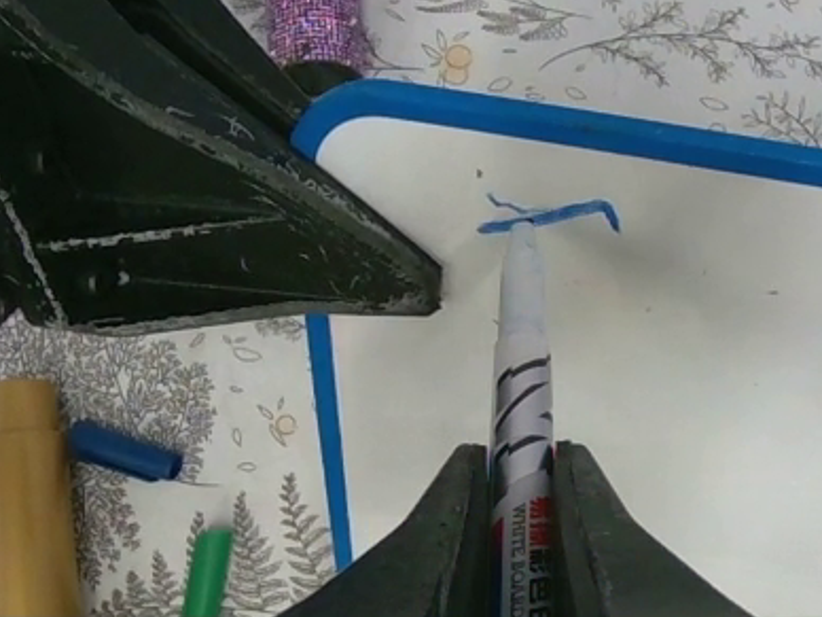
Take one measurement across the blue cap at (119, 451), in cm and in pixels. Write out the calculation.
Physical size ~ 4.4 cm
Endpoints: (67, 436), (179, 469)
Size in the image = sqrt((179 - 67)**2 + (469 - 436)**2) = 117 px
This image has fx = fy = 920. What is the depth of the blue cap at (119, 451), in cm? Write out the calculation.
Depth = focal length * physical size / size in the image = 920 * 4.4 / 117 = 34.6 cm
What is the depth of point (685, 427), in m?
0.219
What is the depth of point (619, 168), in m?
0.173
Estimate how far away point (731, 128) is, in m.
0.367
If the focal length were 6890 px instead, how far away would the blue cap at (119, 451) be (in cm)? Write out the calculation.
Depth = focal length * physical size / size in the image = 6890 * 4.4 / 117 = 259.1 cm
